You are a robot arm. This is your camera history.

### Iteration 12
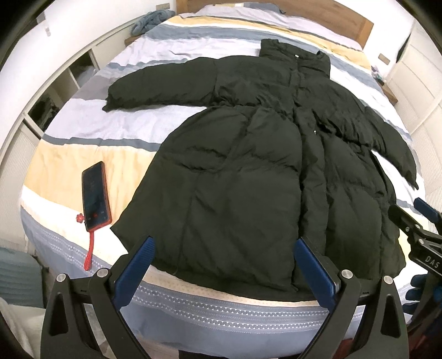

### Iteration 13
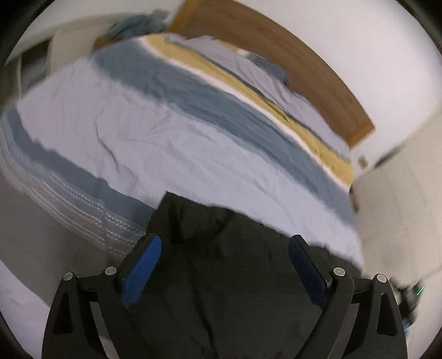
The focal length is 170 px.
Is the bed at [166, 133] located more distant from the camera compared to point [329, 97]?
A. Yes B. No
B
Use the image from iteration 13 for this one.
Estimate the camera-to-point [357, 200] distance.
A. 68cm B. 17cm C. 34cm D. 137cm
D
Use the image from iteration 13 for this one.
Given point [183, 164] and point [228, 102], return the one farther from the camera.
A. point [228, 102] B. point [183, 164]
A
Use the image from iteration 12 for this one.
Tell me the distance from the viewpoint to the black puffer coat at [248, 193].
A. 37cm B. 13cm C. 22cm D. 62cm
C
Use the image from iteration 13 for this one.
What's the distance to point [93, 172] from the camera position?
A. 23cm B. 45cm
A
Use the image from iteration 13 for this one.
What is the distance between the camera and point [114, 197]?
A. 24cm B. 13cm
A
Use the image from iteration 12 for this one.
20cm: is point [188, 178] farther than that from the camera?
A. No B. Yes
B
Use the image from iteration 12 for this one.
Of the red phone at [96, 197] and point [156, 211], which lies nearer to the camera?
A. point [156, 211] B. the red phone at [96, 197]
A
